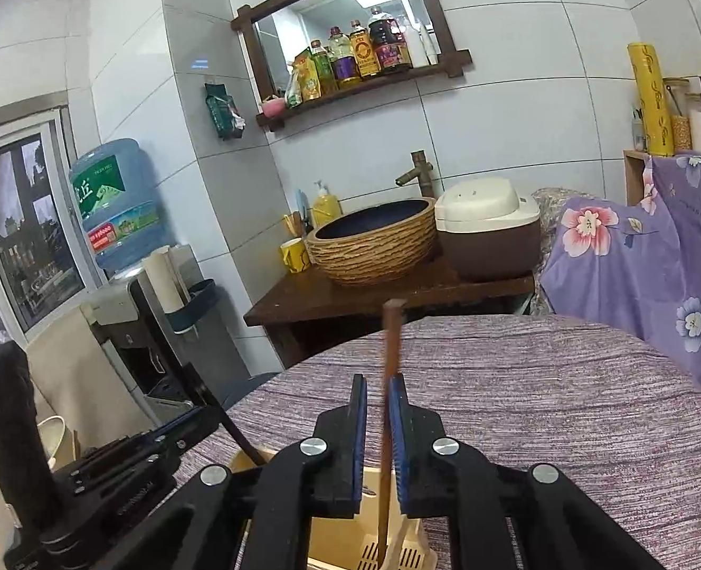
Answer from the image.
distance from camera to point (x=587, y=386)?
[A] 492mm [B] 316mm
B
Point (x=326, y=265) closer than 2000mm to the lens?
[A] Yes [B] No
A
Depth-wise, point (x=490, y=154) or point (x=414, y=441): which comes first?
[A] point (x=414, y=441) [B] point (x=490, y=154)
A
distance point (x=497, y=187) and point (x=414, y=441)
[A] 684mm [B] 1106mm
A
